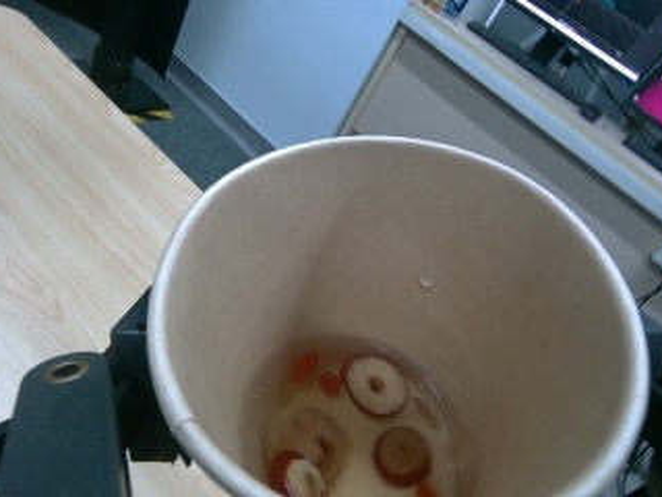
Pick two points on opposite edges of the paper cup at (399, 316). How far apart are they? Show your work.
True size ≈ 7.5 cm
Edges: (149, 316), (638, 316)
Size in the image = 638 - 149 = 489 px
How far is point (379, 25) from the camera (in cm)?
132.8
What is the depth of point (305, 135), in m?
1.587
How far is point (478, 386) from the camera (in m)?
0.111
